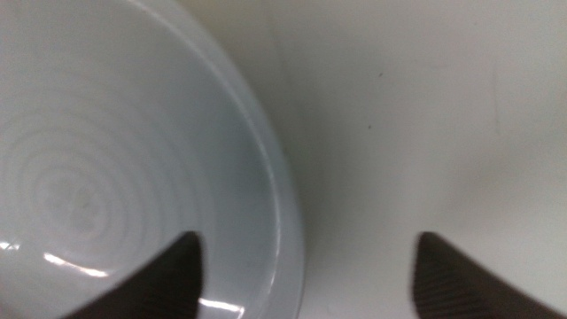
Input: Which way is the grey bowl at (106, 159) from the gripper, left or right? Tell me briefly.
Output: Hmm, left.
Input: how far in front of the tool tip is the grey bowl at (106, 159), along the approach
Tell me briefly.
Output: 4 centimeters.
